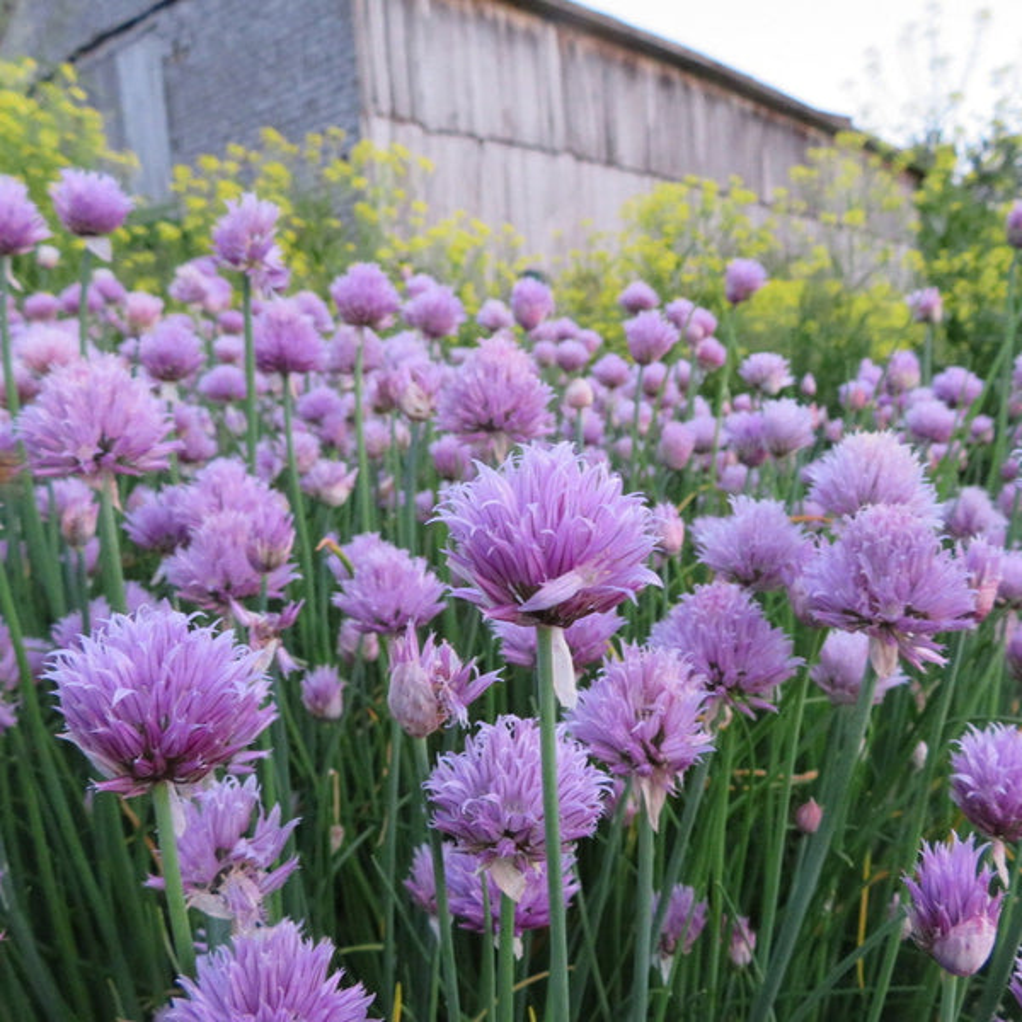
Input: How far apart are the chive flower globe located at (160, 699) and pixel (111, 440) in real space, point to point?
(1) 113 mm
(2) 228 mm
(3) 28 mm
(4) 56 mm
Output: (1) 113 mm
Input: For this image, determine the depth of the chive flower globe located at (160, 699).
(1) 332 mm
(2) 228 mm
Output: (2) 228 mm
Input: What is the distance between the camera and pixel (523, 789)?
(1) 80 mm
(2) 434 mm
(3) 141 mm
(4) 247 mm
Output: (4) 247 mm
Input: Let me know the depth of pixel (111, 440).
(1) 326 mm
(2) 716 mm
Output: (1) 326 mm
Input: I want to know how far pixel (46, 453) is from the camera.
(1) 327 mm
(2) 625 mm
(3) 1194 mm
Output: (1) 327 mm
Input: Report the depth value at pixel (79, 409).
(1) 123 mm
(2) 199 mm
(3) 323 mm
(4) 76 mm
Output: (3) 323 mm
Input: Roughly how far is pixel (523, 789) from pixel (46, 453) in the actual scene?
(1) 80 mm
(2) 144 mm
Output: (2) 144 mm
